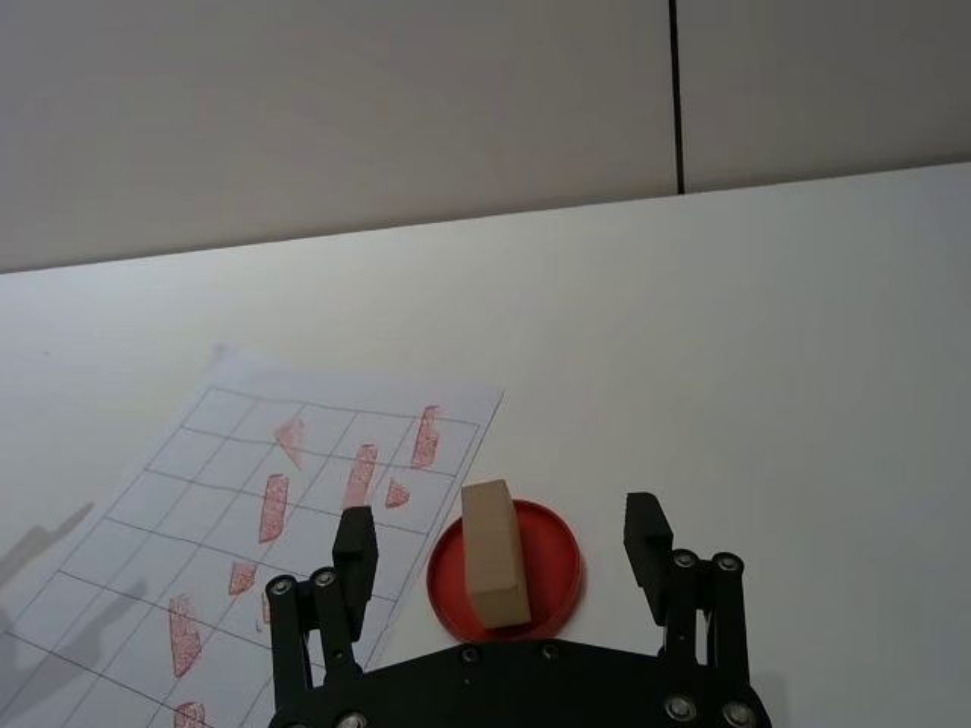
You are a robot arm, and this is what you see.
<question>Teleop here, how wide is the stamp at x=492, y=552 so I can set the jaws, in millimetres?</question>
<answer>20 mm</answer>
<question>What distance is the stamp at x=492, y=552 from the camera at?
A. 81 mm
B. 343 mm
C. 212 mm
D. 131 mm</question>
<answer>C</answer>
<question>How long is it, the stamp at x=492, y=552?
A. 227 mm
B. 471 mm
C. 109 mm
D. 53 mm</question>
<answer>D</answer>
